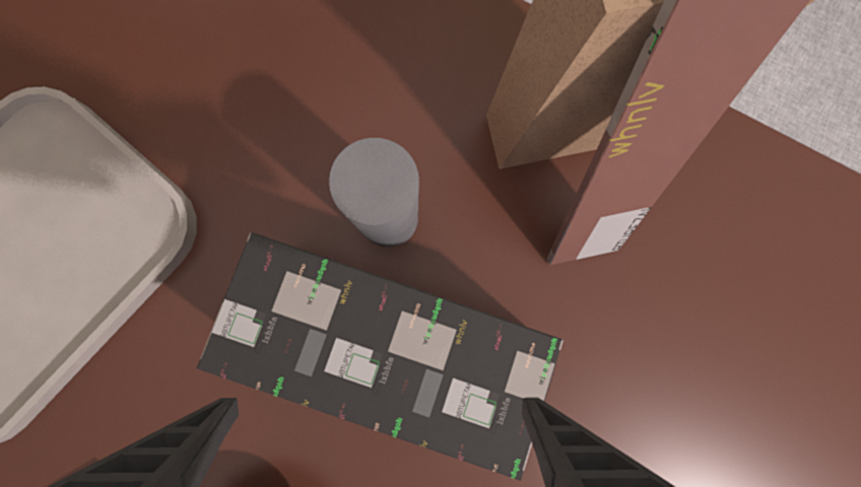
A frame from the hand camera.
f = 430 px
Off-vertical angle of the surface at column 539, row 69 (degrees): 0
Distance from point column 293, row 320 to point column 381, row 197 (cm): 6.7
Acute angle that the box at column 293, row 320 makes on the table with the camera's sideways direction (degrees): 19
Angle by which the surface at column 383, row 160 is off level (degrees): 0
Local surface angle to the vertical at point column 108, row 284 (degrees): 90
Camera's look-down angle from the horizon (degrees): 84
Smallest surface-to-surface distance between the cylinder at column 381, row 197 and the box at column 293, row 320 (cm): 1.7
